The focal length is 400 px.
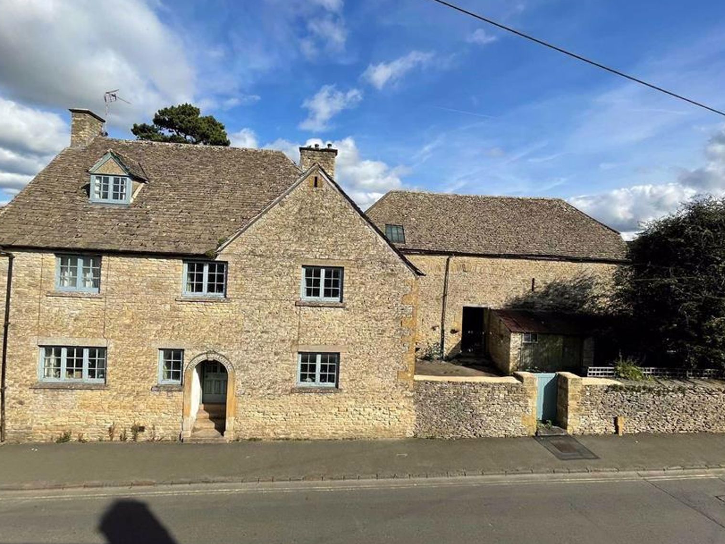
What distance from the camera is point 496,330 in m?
22.9

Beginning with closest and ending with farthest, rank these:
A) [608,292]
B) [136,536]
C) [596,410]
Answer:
[136,536] → [596,410] → [608,292]

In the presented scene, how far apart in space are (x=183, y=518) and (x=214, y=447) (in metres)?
3.37

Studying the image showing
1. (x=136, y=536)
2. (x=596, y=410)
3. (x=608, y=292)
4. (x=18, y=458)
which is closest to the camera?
(x=136, y=536)

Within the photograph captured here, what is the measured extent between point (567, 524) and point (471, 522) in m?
2.15

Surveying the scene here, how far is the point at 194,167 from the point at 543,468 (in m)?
15.7

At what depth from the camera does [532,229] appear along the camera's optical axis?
25437mm

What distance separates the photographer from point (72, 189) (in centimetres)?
1367

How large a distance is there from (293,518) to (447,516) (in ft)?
11.6

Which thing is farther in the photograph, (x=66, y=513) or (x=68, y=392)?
(x=68, y=392)

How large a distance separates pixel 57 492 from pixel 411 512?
8.69 m

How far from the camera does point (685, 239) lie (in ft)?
54.0

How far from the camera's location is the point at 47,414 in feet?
40.1

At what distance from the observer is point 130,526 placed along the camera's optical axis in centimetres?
879

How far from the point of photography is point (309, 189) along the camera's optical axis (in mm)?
12987

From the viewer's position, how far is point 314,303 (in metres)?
13.2

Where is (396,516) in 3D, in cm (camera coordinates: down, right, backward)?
(557, 76, -957)

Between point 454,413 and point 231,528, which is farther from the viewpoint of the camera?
point 454,413

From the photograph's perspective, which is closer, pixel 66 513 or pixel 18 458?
pixel 66 513

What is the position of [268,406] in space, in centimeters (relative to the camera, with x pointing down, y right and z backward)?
(431, -305, -1307)

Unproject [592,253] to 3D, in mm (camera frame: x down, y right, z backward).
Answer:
(-1186, 13703, -24592)

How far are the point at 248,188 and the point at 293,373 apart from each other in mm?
6990

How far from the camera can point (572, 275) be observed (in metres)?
24.3
